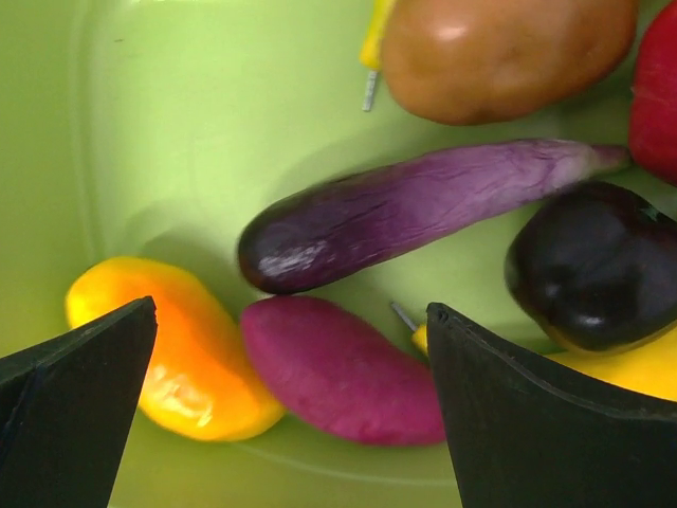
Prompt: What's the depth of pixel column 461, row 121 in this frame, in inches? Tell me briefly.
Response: Somewhere near 7.1 in.

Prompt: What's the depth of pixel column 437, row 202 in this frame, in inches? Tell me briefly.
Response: Somewhere near 7.3 in.

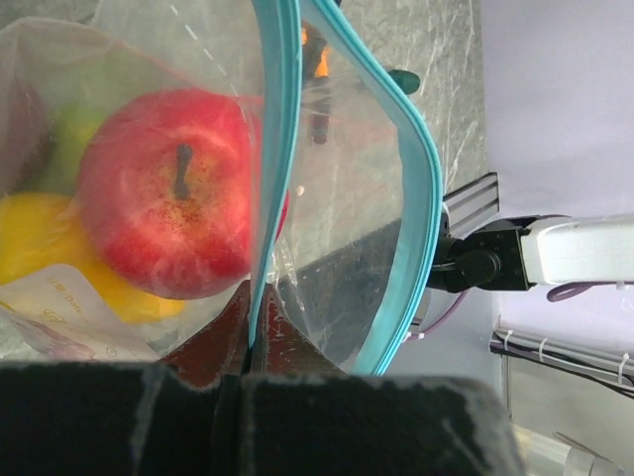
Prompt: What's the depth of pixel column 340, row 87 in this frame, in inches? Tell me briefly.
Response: Somewhere near 17.0 in.

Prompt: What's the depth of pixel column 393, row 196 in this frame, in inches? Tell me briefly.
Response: Somewhere near 20.7 in.

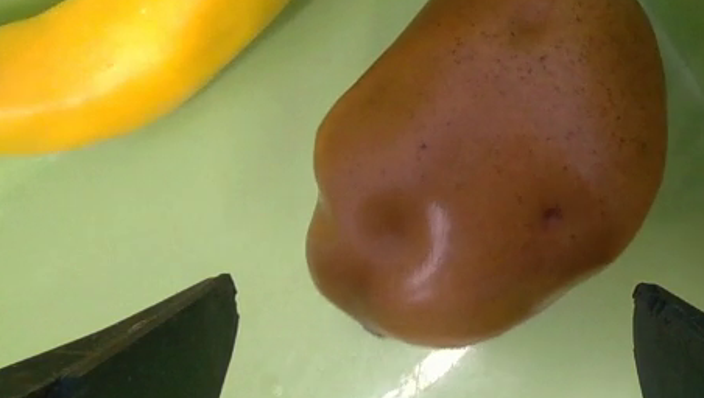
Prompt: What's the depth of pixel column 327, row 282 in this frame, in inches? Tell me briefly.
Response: Somewhere near 5.7 in.

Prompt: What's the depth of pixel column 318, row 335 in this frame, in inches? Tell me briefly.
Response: Somewhere near 7.7 in.

